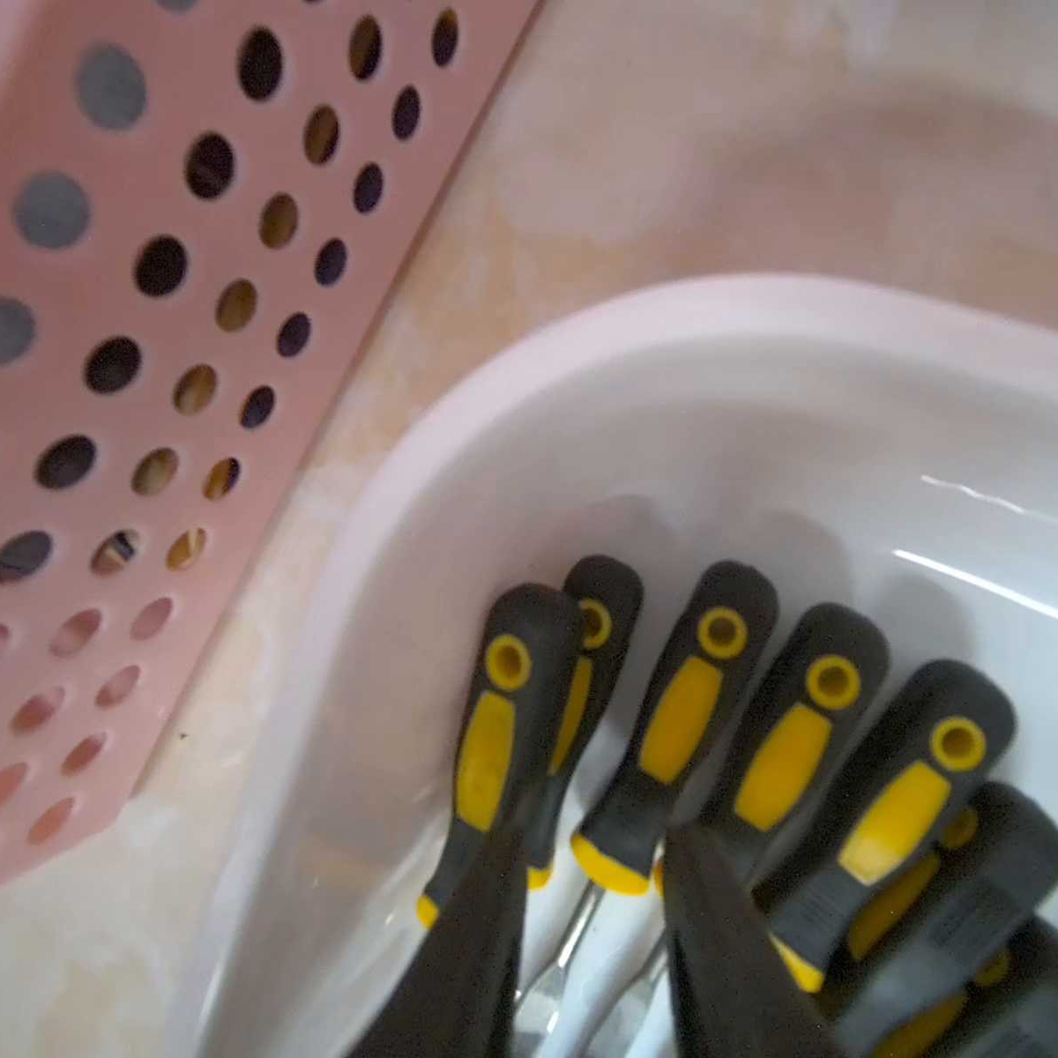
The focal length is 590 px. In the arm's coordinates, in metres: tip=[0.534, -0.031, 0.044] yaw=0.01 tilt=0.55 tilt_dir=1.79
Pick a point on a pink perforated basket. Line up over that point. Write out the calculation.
Pink perforated basket: pixel (10, 459)
Going straight down, the gripper lands at: (601, 817)
Offset right in the picture: about -0.069 m
Offset up in the picture: about 0.058 m
Picture right, in the arm's axes = (cos(yaw), sin(yaw)) = (cos(0.01), sin(0.01)) = (1.000, 0.010)
Picture up, in the arm's axes = (-sin(yaw), cos(yaw)) = (-0.010, 1.000)
Move = offset right * picture right + offset up * picture up = -0.069 * (1.000, 0.010) + 0.058 * (-0.010, 1.000) = (-0.070, 0.057) m
Target = tip + move = (0.534, -0.031) + (-0.070, 0.057) = (0.464, 0.026) m
Length of the move = sqrt((-0.070)^2 + 0.057^2) = 0.090 m
Lined up before moving (within 0.02 m)? 0.090 >= 0.02, so no
